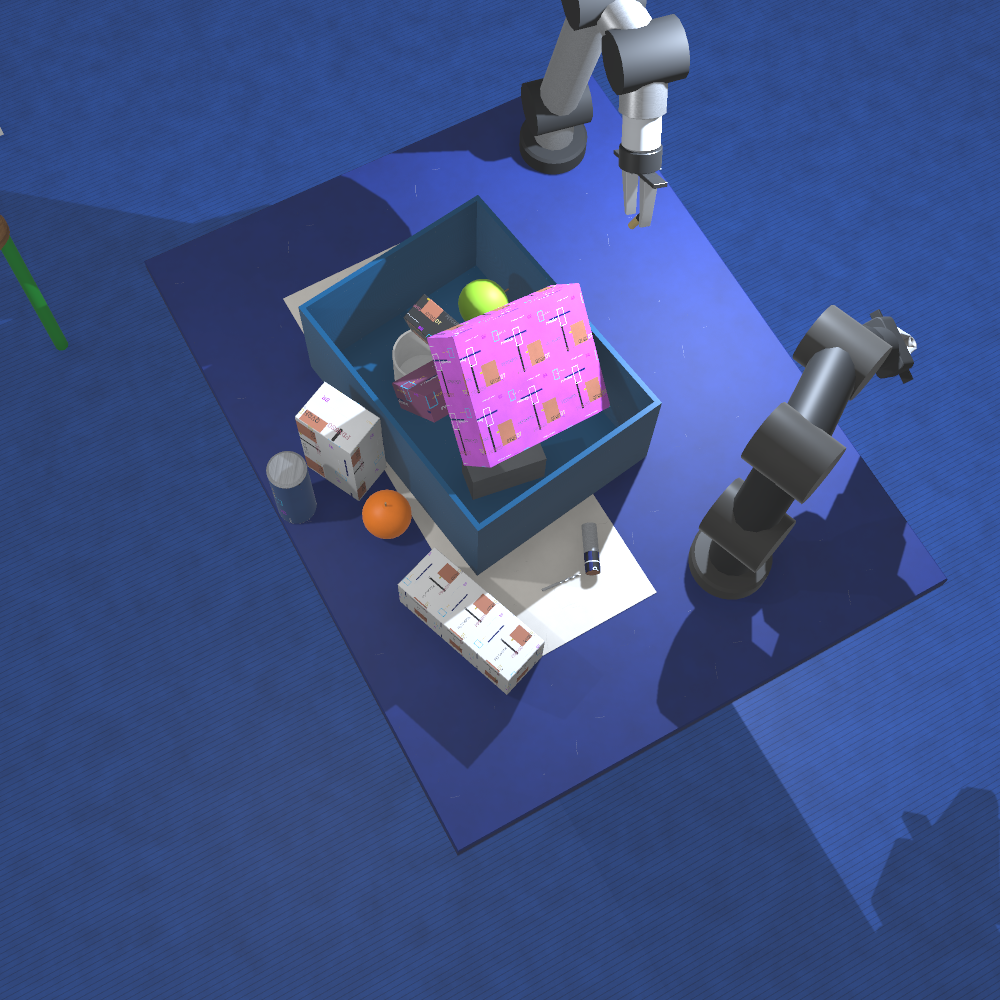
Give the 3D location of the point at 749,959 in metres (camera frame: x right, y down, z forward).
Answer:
(0.465, 0.856, 2.619)

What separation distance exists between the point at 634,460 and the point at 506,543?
229mm

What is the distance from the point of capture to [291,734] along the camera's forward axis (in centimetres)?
276.0

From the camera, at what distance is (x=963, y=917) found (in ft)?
8.715

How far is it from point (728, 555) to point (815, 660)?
1.095 metres

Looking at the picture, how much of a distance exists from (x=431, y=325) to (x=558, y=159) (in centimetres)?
43.5

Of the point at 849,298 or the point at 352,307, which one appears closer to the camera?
the point at 352,307

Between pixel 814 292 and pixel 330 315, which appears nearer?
pixel 330 315

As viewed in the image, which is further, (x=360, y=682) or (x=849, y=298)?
(x=849, y=298)

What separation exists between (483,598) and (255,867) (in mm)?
1099

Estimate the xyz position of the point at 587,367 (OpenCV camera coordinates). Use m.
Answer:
(0.116, -0.175, 1.860)

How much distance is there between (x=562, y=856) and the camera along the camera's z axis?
2683 millimetres

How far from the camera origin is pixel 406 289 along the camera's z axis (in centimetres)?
201.8

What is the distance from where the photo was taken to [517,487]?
1964 mm

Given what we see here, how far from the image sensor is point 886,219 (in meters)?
3.247

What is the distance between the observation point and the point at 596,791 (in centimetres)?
273.1

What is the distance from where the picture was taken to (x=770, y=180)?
3.280 m
